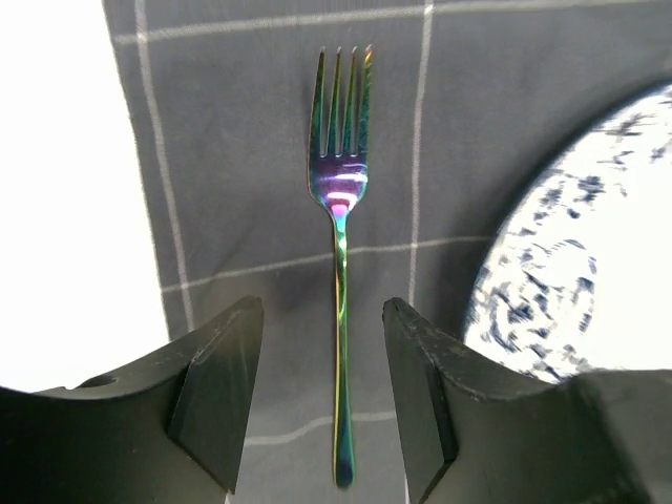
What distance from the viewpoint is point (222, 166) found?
150 mm

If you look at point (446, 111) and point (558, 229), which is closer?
point (446, 111)

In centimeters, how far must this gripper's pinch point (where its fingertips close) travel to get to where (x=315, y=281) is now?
2.1

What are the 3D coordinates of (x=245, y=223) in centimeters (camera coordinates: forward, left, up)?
(15.7, 3.6, 1.3)

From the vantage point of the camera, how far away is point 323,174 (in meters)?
0.154

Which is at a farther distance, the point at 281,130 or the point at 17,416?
the point at 281,130

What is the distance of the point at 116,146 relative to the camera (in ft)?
0.503

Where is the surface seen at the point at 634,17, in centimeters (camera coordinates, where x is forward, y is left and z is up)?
(14.4, -10.5, 8.5)

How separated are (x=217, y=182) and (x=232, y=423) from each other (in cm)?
8.4

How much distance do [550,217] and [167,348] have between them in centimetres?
15.2

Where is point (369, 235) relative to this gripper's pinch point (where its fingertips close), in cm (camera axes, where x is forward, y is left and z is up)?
(1.5, -1.8, 2.5)

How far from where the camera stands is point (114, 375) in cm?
8.0

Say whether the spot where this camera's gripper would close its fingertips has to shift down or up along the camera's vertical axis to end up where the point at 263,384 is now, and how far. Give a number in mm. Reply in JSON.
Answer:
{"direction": "down", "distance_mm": 41}

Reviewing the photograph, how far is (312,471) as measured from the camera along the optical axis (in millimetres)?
210

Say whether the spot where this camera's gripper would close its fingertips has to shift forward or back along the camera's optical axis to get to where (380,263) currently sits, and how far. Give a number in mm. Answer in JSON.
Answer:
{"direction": "forward", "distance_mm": 20}

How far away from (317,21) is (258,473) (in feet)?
0.666

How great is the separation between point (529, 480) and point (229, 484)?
0.310ft

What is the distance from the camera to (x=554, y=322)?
0.618 ft

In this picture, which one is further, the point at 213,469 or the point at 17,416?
the point at 213,469

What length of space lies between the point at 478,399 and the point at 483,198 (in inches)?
4.23

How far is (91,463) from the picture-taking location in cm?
6.5

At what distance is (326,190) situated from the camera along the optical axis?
0.511 ft

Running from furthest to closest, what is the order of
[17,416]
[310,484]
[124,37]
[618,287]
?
[310,484], [618,287], [124,37], [17,416]

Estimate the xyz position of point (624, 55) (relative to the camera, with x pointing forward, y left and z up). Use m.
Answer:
(0.149, -0.104, 0.074)

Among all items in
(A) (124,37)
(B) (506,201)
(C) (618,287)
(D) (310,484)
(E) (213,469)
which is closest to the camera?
(E) (213,469)

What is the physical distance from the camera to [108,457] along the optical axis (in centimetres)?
7.0

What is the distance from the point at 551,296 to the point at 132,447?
17.3cm
